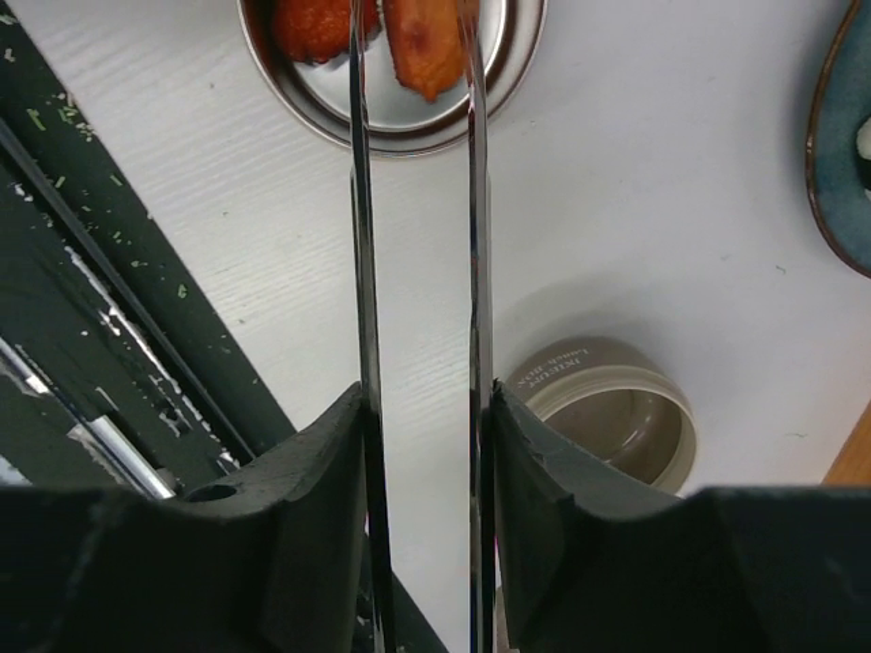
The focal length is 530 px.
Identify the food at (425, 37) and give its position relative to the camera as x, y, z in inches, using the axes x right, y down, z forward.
(-0.2, -4.6, 8.4)

